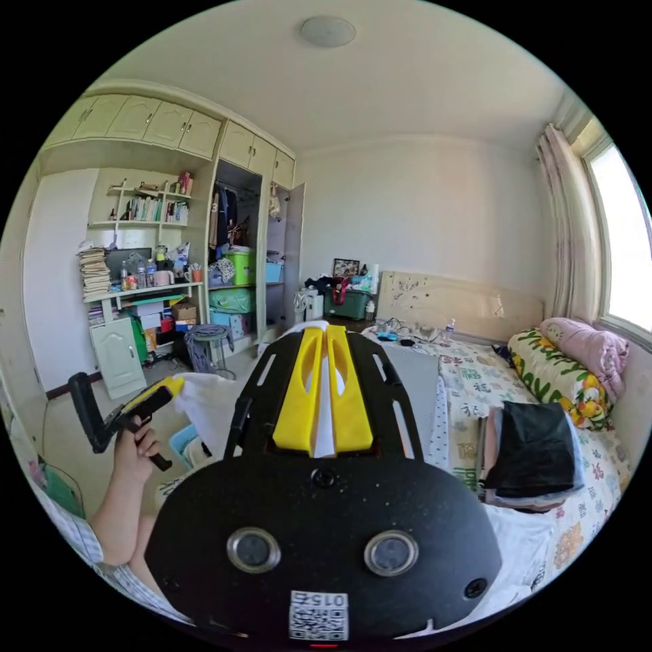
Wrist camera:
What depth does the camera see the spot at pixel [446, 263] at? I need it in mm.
2607 mm
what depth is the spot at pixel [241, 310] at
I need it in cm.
320.8 cm
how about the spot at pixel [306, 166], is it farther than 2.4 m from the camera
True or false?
true
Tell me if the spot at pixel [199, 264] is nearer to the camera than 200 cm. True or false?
false
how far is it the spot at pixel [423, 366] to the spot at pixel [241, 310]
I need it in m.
2.956 m
